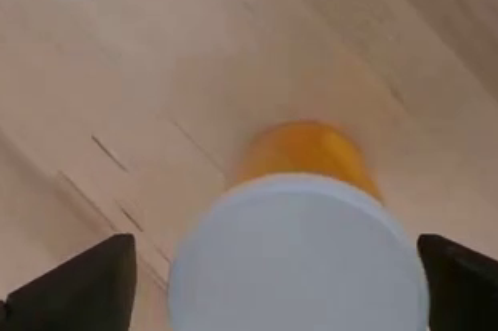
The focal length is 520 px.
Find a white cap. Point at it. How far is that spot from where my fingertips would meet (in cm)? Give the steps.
Where the fingertips would meet: pixel (284, 254), depth ≈ 10.9 cm
White cap: pixel (298, 295), depth ≈ 8.7 cm
Ahead = object depth − fingertip depth = 8.7 − 10.9 = -2.2 cm
Right of the fingertips ≈ 0.0 cm
Down from the fingertips ≈ 0.3 cm
Distance = √(ahead² + right² + down²) = √((-2.2)² + 0.0² + 0.3²) = 2.2 cm
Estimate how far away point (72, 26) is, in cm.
14.8
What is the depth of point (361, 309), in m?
0.09
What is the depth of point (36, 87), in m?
0.15
